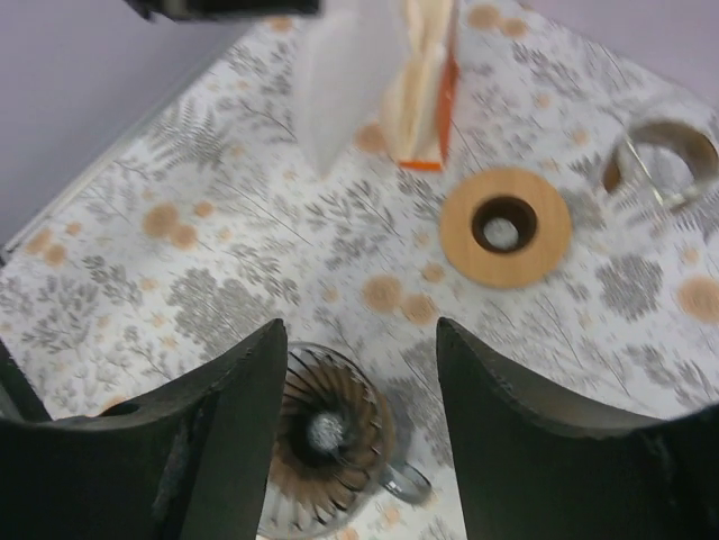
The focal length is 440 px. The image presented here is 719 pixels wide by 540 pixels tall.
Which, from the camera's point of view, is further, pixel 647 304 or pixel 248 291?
pixel 248 291

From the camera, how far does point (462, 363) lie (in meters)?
0.112

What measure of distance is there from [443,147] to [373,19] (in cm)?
21.8

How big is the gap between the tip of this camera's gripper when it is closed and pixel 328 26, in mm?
190

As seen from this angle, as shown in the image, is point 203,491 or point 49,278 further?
point 49,278

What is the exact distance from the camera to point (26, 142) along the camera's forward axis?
0.549m

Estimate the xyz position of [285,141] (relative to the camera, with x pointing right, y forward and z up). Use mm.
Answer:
(-92, 517, 157)

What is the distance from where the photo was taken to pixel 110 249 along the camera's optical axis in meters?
0.518

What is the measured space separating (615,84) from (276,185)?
38.2 centimetres

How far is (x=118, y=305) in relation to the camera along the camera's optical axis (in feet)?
1.617

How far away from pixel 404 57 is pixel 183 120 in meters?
0.367

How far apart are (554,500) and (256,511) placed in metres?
0.077

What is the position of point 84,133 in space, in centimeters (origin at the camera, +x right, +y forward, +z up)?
(-38.0, 59.3, 19.3)

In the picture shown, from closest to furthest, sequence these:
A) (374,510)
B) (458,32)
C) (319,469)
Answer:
(319,469), (374,510), (458,32)

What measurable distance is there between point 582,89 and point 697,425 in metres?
0.523

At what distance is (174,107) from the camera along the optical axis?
56.6 cm

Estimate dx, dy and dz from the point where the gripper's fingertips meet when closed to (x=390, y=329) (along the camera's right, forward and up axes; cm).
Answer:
(2.7, 28.0, -3.3)

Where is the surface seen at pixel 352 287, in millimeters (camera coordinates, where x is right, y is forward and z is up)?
(-12, 449, -13)

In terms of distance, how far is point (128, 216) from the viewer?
0.527 meters

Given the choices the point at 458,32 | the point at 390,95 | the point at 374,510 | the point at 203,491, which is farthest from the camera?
the point at 458,32

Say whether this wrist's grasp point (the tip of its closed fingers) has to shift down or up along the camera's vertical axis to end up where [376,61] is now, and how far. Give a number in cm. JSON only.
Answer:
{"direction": "up", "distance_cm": 15.7}

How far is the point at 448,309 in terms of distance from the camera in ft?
1.394

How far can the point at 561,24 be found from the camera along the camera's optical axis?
1.632 ft

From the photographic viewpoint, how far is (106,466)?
0.049 m

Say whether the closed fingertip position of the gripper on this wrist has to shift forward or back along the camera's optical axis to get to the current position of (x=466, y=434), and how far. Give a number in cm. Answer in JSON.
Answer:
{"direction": "back", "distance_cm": 4.2}

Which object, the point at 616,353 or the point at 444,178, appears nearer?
the point at 616,353

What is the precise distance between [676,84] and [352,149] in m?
0.345
